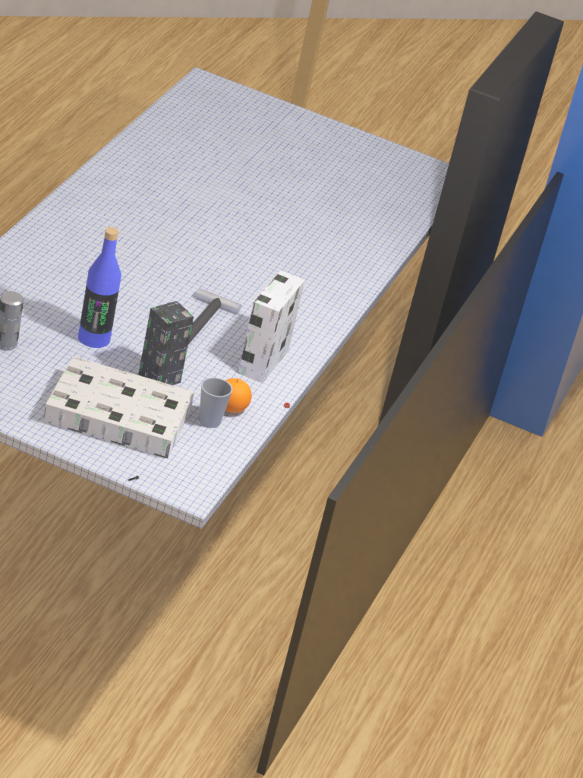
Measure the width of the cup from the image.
0.2 ft
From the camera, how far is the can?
15.6 ft
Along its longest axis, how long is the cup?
0.4 ft
